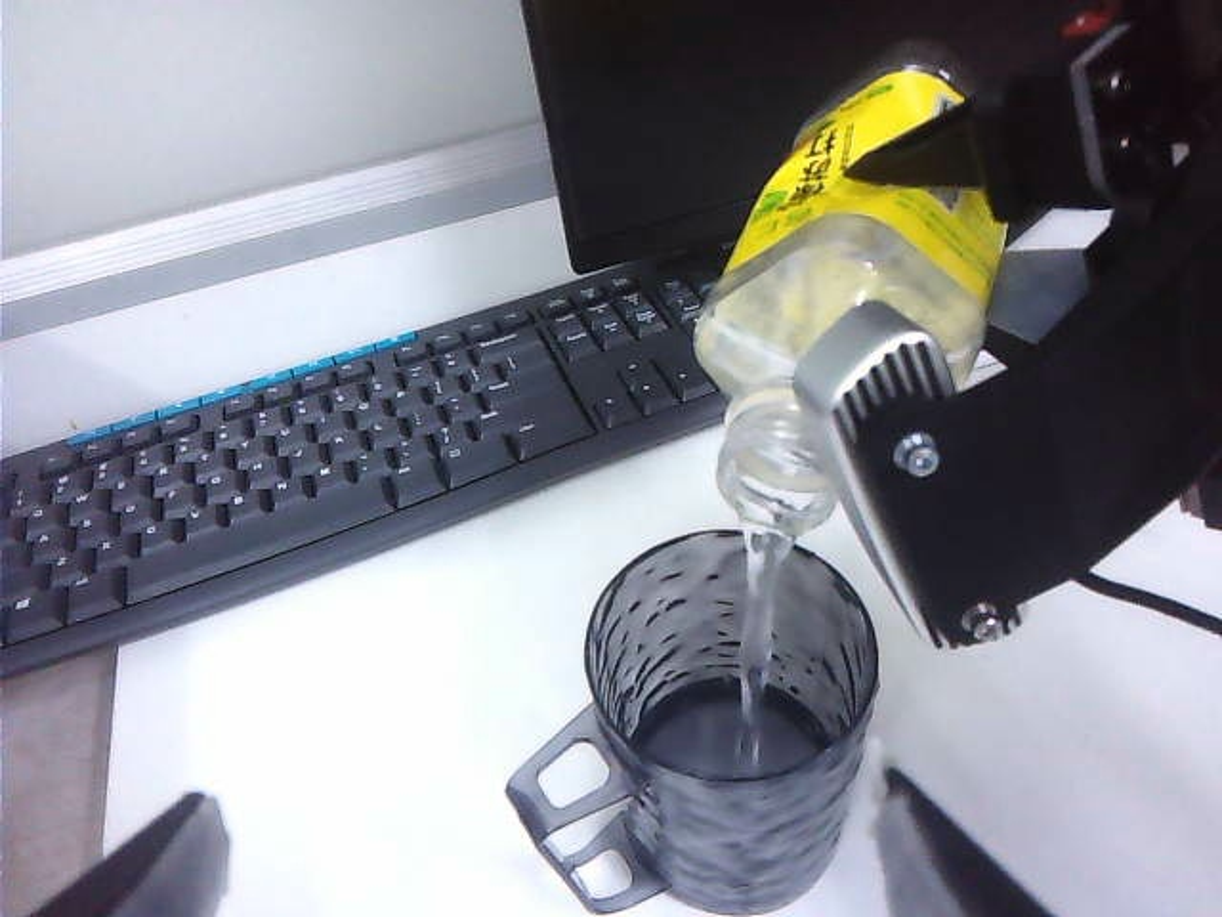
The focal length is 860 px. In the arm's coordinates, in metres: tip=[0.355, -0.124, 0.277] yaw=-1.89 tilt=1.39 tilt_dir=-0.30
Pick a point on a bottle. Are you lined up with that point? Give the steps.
Bottle: pixel (860, 249)
Going straight down, the gripper lands: below the image
Error right in the image ≈ 0.061 m
Error up in the image ≈ 0.132 m
Image right, in the arm's axes = (cos(yaw), sin(yaw)) = (cos(-1.89), sin(-1.89)) = (-0.314, -0.949)
Image up, in the arm's axes = (-sin(yaw), cos(yaw)) = (0.949, -0.314)
Move = error right × image right + error up × image up = 0.061 × (-0.314, -0.949) + 0.132 × (0.949, -0.314) = (0.106, -0.099) m
Target = tip + move = (0.355, -0.124) + (0.106, -0.099) = (0.461, -0.223) m
Length of the move = √(0.106² + (-0.099)²) = 0.145 m
Lined up (within 0.02 m)? 0.145 ≥ 0.02, so no
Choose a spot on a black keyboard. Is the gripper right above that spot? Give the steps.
Black keyboard: pixel (325, 449)
Going straight down, the gripper lands: below the image
Error right in the image ≈ -0.156 m
Error up in the image ≈ 0.275 m
Image right, in the arm's axes = (cos(yaw), sin(yaw)) = (cos(-1.89), sin(-1.89)) = (-0.314, -0.949)
Image up, in the arm's axes = (-sin(yaw), cos(yaw)) = (0.949, -0.314)
Move = error right × image right + error up × image up = -0.156 × (-0.314, -0.949) + 0.275 × (0.949, -0.314) = (0.310, 0.062) m
Target = tip + move = (0.355, -0.124) + (0.310, 0.062) = (0.665, -0.062) m
Length of the move = √(0.310² + 0.062²) = 0.316 m
Lined up (within 0.02 m)? 0.316 ≥ 0.02, so no
